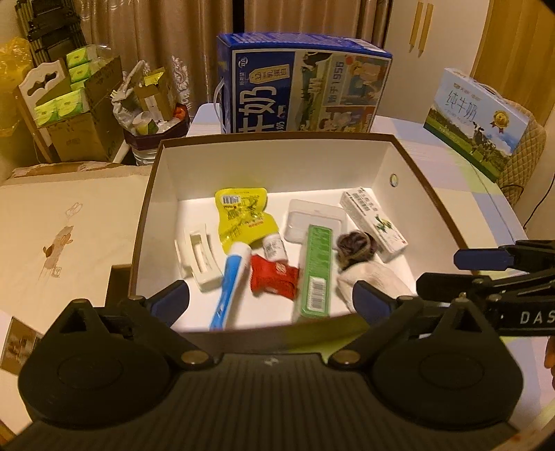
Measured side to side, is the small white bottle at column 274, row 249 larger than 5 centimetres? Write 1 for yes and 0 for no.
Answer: 0
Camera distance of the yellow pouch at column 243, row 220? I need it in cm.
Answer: 36.0 centimetres
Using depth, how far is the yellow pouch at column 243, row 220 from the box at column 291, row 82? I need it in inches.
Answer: 8.5 inches
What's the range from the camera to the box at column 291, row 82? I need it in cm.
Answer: 34.5 centimetres
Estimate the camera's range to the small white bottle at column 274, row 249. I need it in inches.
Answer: 12.8 inches
